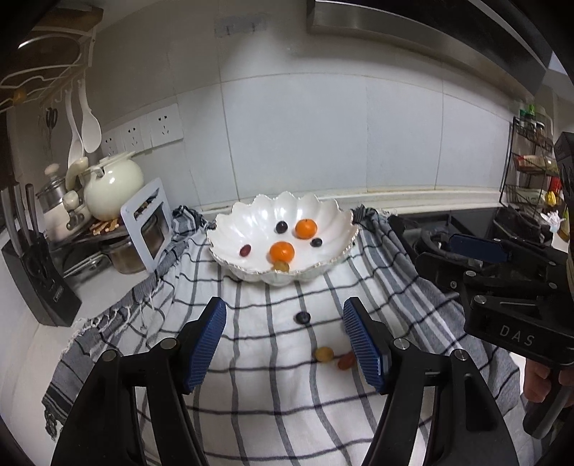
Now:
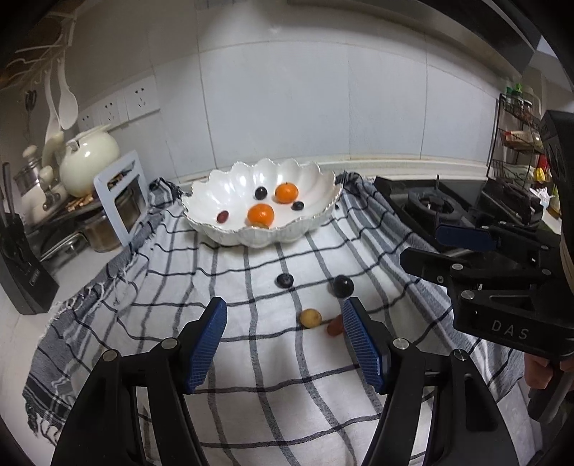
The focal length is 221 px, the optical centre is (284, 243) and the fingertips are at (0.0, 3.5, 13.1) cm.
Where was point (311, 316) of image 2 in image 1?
[325, 353]
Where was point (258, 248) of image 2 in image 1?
[279, 286]
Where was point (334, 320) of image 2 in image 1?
[345, 355]
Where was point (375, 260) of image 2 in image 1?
[385, 299]
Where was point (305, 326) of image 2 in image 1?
[319, 360]
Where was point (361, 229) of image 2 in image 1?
[374, 269]
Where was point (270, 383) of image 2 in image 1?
[286, 407]
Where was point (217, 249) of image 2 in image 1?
[240, 283]
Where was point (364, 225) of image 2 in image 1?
[377, 264]
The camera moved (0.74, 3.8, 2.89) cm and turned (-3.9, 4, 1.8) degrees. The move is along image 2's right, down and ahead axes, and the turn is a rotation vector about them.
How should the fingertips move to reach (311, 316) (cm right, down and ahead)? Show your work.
Same point in image 1: (325, 353)
Lens distortion: too large to triangulate
Estimated depth ≈ 22.7 cm
Right of the camera ≈ 2.9 cm
Down from the camera ≈ 7.9 cm
From the fingertips = (right, down, depth) − fingertips = (2.9, 7.9, 22.7) − (0.0, 3.5, 13.1) = (2.9, 4.4, 9.6) cm
Between the fingers? no
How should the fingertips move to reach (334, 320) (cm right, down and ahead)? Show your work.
Same point in image 1: (345, 355)
Lens distortion: too large to triangulate
Estimated depth ≈ 22.8 cm
Right of the camera ≈ 5.6 cm
Down from the camera ≈ 8.4 cm
From the fingertips = (right, down, depth) − fingertips = (5.6, 8.4, 22.8) − (0.0, 3.5, 13.1) = (5.6, 4.9, 9.7) cm
Between the fingers? no
